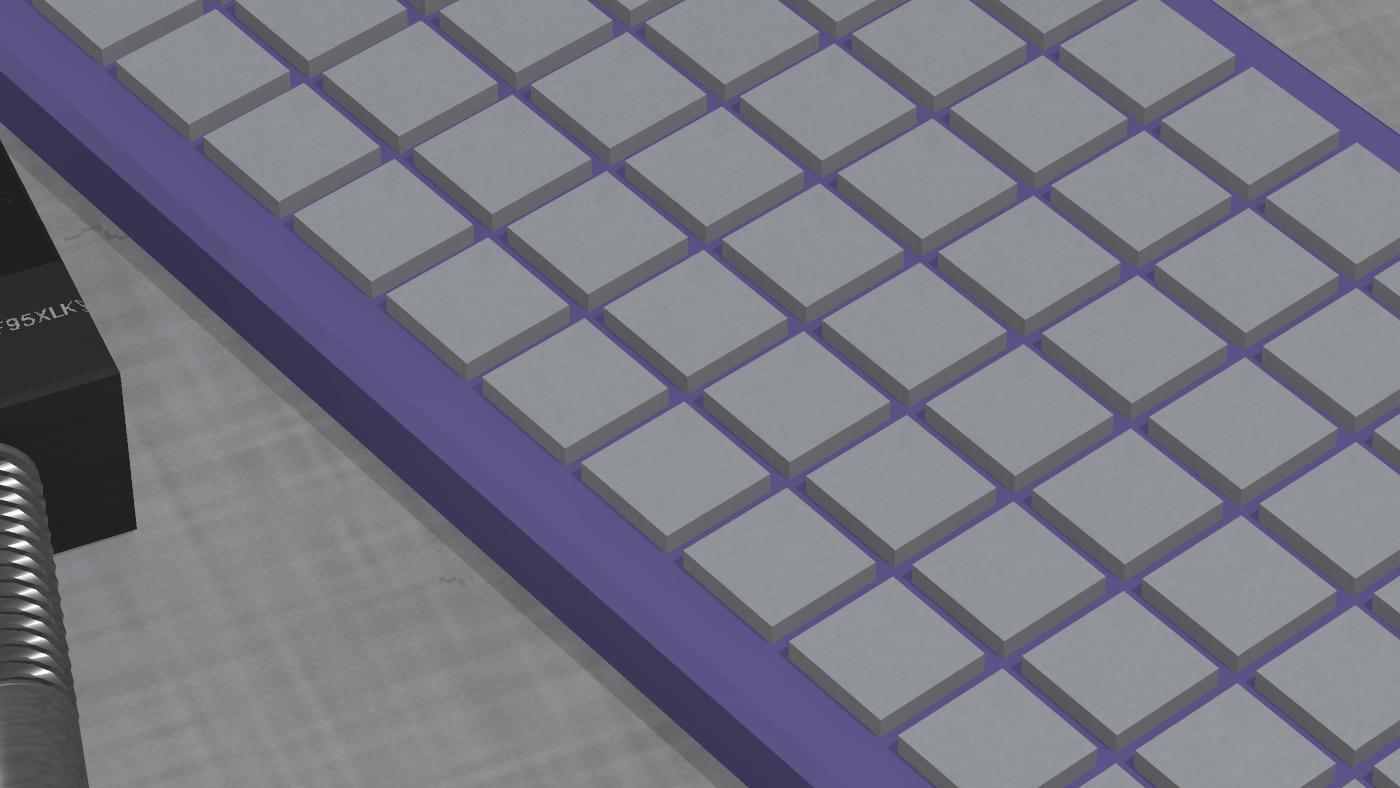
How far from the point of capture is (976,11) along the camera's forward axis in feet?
2.324

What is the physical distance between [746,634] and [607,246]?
0.065 metres

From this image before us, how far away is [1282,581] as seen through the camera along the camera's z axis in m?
0.636

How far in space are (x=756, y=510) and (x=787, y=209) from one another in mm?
53

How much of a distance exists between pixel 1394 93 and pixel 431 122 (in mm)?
129

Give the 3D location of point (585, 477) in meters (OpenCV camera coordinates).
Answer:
(-0.014, 0.010, 0.651)

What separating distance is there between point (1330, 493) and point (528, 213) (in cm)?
11.0

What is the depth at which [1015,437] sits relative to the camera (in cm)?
65.3

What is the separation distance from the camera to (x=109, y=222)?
2.313 feet

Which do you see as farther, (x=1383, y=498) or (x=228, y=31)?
(x=228, y=31)

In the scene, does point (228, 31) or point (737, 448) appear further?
point (228, 31)

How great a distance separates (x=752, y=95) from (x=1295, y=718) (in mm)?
122

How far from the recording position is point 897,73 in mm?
701

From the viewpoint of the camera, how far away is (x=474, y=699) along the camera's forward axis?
64.6 cm

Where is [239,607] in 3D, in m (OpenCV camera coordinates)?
(-0.055, 0.026, 0.656)

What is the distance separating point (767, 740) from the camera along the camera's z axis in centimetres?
62.4

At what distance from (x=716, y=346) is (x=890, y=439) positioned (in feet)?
0.086

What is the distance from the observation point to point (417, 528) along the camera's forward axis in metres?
0.666

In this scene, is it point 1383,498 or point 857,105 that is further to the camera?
point 857,105

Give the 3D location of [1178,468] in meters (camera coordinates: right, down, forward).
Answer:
(0.057, 0.009, 0.649)

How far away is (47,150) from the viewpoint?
708 millimetres
